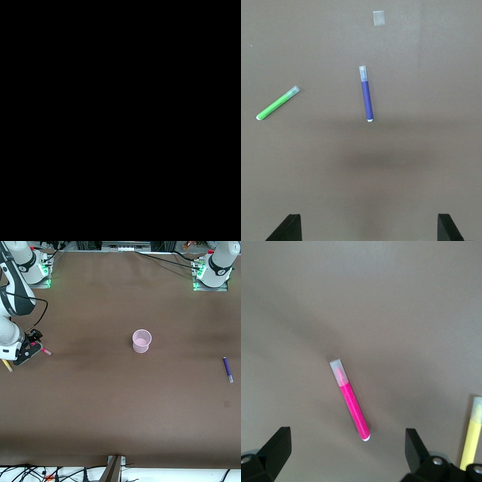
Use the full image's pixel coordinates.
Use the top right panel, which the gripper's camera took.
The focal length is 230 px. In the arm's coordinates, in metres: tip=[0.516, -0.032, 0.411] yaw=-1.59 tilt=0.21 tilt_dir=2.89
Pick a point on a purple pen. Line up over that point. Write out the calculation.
Purple pen: at (366, 94)
Spot straight below the gripper: (388, 107)
Error right in the image ≈ -0.051 m
Error up in the image ≈ 0.034 m
Image right, in the arm's axes = (cos(yaw), sin(yaw)) = (cos(-1.59), sin(-1.59)) = (-0.019, -1.000)
Image up, in the arm's axes = (-sin(yaw), cos(yaw)) = (1.000, -0.019)
Move = error right × image right + error up × image up = -0.051 × (-0.019, -1.000) + 0.034 × (1.000, -0.019) = (0.035, 0.050) m
New position = tip + move = (0.516, -0.032) + (0.035, 0.050) = (0.551, 0.018) m
Length of the move = √(0.035² + 0.050²) = 0.061 m
Lined up before moving (within 0.02 m)? 0.061 ≥ 0.02, so no
